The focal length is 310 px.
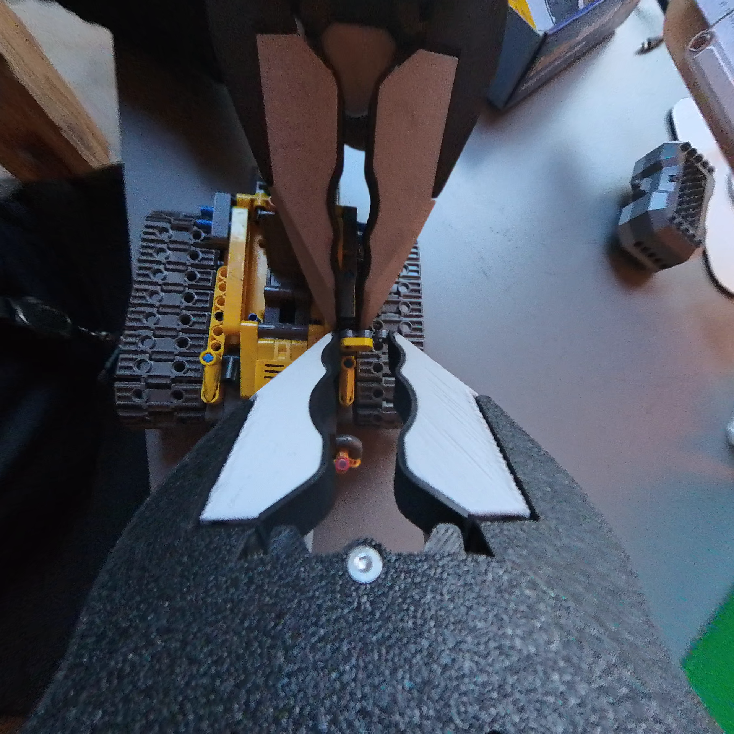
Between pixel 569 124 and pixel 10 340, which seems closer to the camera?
pixel 10 340

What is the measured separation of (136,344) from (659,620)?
364 mm

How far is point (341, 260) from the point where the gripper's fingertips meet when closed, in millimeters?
43

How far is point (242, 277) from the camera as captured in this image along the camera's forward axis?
152 mm

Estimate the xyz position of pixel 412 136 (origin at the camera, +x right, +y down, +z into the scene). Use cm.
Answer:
(1.6, -8.1, 10.8)

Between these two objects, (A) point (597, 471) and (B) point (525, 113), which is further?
(B) point (525, 113)

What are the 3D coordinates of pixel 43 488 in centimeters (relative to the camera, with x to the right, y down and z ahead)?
(-22.0, 8.3, 20.9)

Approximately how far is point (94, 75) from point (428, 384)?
5.418ft

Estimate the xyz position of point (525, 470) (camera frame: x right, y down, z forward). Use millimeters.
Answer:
(37, 25, 73)

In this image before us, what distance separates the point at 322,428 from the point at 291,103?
0.352ft

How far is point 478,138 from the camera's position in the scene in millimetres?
277

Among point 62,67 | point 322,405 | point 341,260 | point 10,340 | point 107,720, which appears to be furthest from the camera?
point 62,67

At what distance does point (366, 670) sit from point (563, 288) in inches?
11.38

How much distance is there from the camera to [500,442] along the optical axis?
0.080 metres

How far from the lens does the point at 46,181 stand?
0.294 m

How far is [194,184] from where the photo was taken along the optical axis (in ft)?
0.736

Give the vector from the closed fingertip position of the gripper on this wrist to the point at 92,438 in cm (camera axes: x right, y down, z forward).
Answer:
(-21.2, 6.9, 8.5)

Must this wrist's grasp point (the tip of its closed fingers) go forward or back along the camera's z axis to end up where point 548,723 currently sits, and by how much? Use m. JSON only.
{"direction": "back", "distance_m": 0.116}

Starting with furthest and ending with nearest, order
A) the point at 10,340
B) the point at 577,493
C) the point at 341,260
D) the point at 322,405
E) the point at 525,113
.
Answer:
the point at 525,113 → the point at 10,340 → the point at 341,260 → the point at 322,405 → the point at 577,493

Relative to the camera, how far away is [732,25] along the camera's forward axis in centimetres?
22.7

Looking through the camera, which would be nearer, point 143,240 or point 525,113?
point 143,240

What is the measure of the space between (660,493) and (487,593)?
27.5 cm

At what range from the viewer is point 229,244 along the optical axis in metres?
0.161

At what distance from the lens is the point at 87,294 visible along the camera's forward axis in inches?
10.48

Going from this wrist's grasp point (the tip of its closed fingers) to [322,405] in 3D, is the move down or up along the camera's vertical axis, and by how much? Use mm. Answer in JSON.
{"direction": "down", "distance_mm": 27}

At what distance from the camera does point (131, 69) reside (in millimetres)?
236

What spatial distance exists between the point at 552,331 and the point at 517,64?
0.218 m
